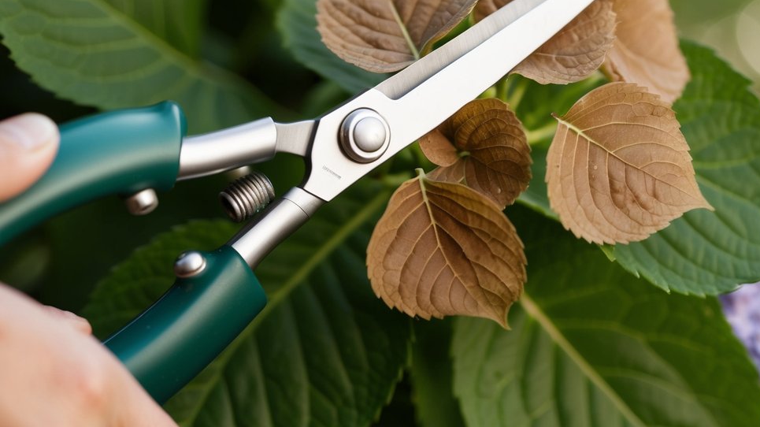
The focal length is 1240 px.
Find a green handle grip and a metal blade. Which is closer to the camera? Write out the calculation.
Green handle grip: at (190, 324), depth ≈ 29.6 cm
Metal blade: at (465, 65), depth ≈ 33.4 cm
Depths: 29.6 < 33.4
Closer: green handle grip
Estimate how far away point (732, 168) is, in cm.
37.1
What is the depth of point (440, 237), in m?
0.311
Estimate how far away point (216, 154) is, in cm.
30.3
